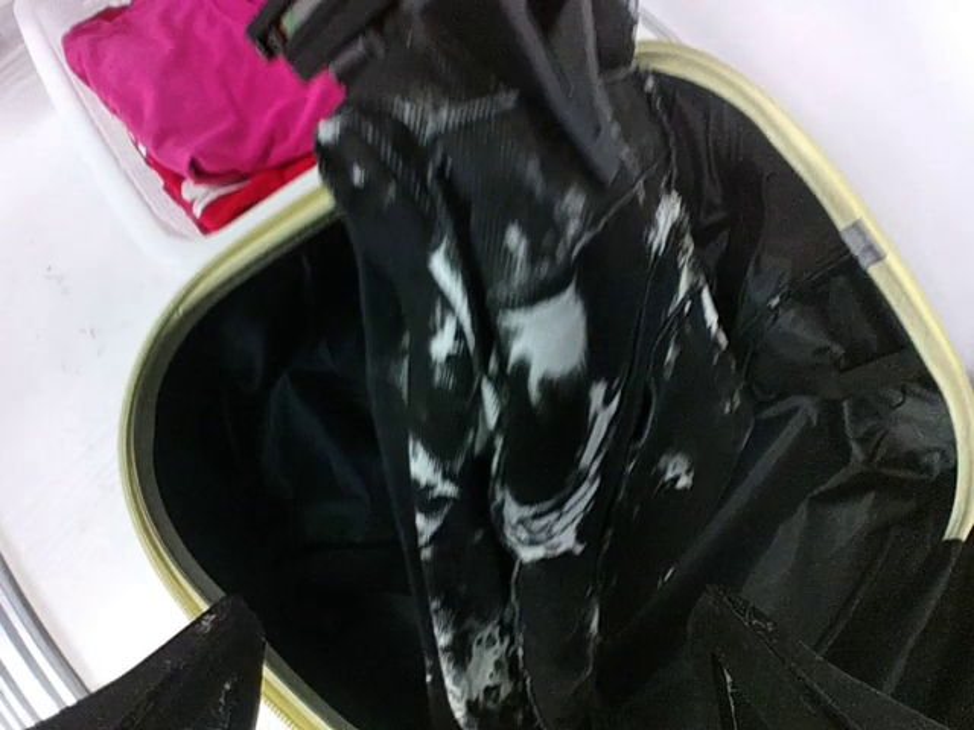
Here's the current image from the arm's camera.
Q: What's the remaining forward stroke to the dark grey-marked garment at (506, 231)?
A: Close to 4.5 centimeters.
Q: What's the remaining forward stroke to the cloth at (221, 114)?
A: Close to 22.7 centimeters.
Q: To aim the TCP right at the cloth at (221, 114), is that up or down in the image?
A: Camera frame says up.
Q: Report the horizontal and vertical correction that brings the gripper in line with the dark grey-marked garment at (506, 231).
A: Roughly 0.6 centimeters right and 6.6 centimeters up.
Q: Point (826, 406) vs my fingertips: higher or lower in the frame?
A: In the frame, point (826, 406) appears higher than the fingertips.
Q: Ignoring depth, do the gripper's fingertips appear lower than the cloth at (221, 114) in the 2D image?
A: Yes.
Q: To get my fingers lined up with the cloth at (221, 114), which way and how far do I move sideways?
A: 14.6 centimeters left, more or less.
